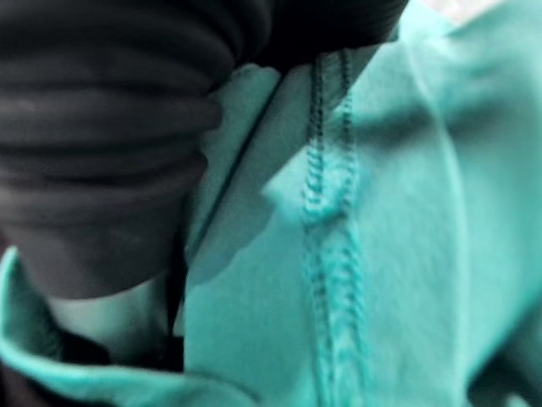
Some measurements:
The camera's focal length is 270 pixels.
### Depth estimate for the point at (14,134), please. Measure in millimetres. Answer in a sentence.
The point at (14,134) appears at a camera distance of 78 millimetres.

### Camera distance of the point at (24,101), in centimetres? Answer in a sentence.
In camera coordinates, the point at (24,101) has a depth of 7.5 centimetres.

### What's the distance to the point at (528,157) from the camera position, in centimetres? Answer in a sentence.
The point at (528,157) has a depth from the camera of 9.9 centimetres.

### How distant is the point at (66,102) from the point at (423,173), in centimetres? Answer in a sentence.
As the crow flies, the point at (423,173) to the point at (66,102) is 11.3 centimetres.

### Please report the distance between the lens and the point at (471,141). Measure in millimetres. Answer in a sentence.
The camera is separated from the point at (471,141) by 82 millimetres.

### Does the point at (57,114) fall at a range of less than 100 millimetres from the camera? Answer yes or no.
Yes

